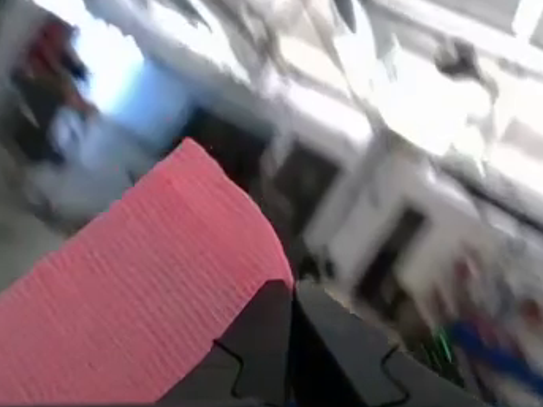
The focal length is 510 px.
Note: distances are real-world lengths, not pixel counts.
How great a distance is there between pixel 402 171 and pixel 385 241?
1.978 feet

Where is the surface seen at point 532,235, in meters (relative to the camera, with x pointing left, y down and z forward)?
(-2.139, 0.262, 4.353)

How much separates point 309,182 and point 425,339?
159.0 cm

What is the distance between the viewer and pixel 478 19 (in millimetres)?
3342

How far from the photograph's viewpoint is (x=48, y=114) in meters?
4.244

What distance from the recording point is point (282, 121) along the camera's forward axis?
438.5 centimetres

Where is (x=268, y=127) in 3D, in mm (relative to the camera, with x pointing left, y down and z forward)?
(34, -642, 4385)

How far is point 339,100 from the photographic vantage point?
4.404 meters

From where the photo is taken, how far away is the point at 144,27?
4466 millimetres

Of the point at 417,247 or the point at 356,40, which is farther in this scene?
the point at 417,247

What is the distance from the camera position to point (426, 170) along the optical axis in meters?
4.395

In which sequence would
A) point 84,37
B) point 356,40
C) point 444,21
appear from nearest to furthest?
point 444,21, point 356,40, point 84,37

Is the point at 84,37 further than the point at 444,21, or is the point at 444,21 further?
the point at 84,37

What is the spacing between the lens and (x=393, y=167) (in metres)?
4.384

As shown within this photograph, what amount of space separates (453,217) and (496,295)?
71.3cm

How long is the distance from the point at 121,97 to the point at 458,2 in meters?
2.723

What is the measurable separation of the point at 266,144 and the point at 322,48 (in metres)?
0.891

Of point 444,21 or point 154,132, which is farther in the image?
point 154,132

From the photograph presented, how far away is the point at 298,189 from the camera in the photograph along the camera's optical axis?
433.2 centimetres

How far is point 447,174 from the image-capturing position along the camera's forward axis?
4397 mm

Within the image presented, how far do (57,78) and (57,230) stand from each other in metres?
1.281

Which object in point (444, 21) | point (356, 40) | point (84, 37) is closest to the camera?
point (444, 21)

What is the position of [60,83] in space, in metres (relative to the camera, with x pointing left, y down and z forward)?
(1.781, -1.016, 4.251)
